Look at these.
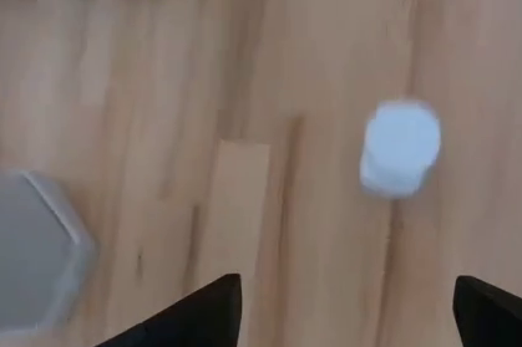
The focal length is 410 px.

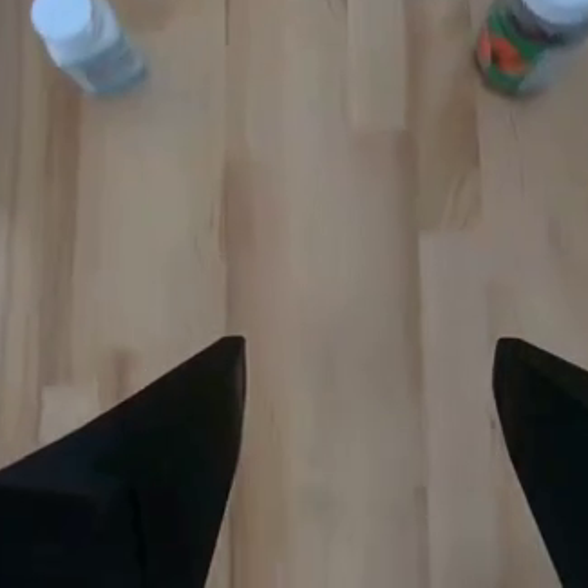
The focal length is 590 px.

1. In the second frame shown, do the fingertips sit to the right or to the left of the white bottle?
Right
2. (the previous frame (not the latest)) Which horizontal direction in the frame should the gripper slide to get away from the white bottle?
Left
